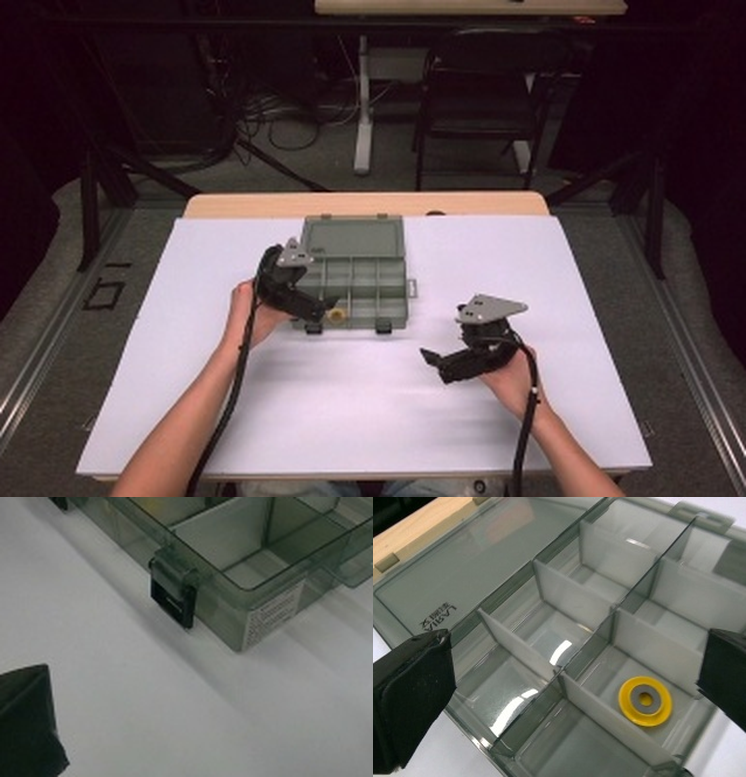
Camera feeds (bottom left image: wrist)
The estimated depth of point (188, 602) from the camera is 7.2 inches.
Of point (157, 588) and the table cover located at (298, 762), the camera is farther from point (157, 588).
The range from the camera to point (145, 698) is 7.0 inches.
Relative to the camera, point (159, 731) sits at a depth of 6.6 inches.
The distance separating point (159, 731) and the table cover located at (298, 762) is roughly 2.2 inches.
The vector from point (97, 696) to point (157, 588) has a length of 2.2 inches.
